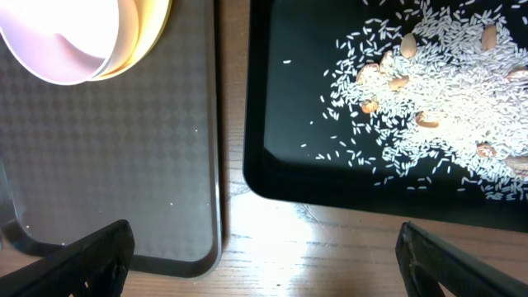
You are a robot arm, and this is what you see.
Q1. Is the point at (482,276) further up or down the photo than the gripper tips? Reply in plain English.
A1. In the photo, the point at (482,276) appears further down.

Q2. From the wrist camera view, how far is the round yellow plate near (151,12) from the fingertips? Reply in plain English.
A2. 9.0 inches away.

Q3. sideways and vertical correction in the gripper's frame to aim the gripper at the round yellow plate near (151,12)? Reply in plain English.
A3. You'd move 3.9 inches left and 3.2 inches up.

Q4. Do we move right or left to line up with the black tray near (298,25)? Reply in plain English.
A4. The black tray near (298,25)? right.

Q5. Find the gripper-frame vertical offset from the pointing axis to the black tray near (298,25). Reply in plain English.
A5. The gripper should go 2.8 inches up.

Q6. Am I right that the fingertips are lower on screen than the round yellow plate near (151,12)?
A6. Yes.

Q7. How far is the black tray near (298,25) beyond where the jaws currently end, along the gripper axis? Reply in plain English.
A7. 7.3 inches forward.

